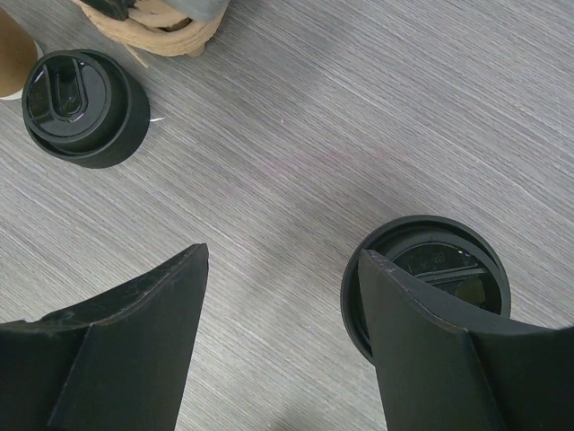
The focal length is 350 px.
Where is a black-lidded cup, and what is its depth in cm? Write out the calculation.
Position in the image: (84, 107)
Endpoints: (67, 161), (104, 54)
Size in pixels = √((104 - 67)² + (161 - 54)²) = 113 px
Real size ≈ 8.8 cm
Depth = focal length · real size / size in pixels = 350 · 8.8 / 113 = 27.3 cm
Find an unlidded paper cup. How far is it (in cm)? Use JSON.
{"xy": [21, 51], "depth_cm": 27.6}
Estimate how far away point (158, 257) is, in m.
0.287
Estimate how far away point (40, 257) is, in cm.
29.2
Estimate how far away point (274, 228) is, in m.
0.285
